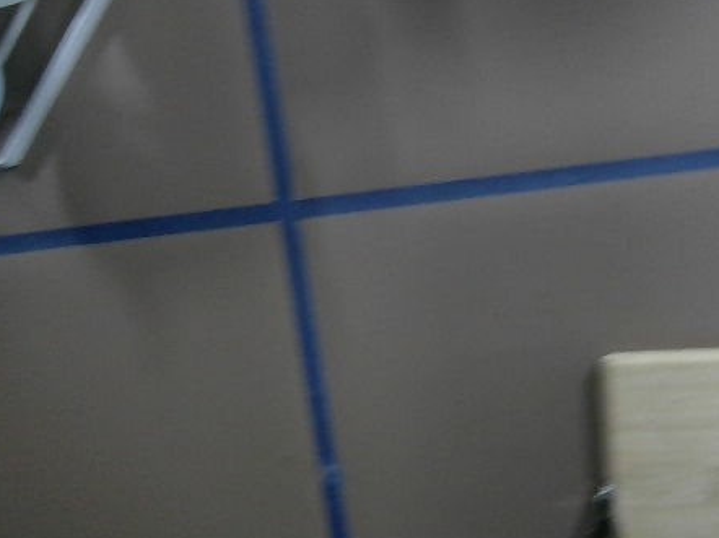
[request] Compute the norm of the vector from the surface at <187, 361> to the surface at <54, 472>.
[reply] Just about 0.091 meters.
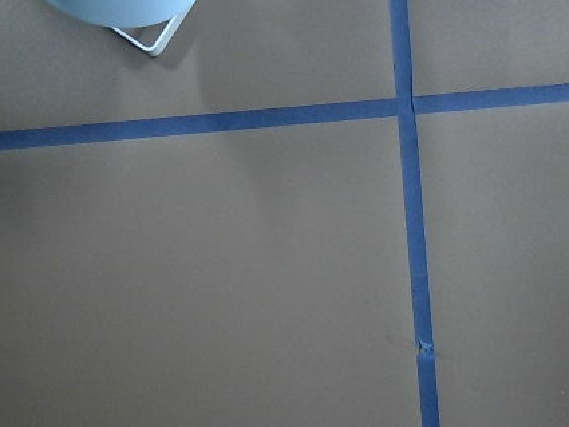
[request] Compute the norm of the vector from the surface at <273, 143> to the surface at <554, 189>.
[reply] Just about 0.155 meters.
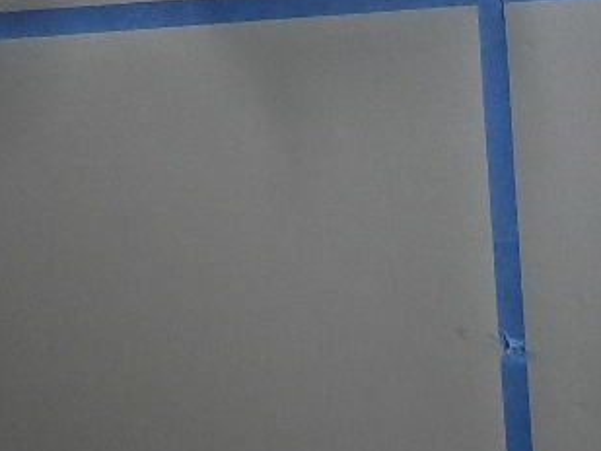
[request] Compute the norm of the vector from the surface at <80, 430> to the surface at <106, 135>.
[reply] Just about 0.109 meters.
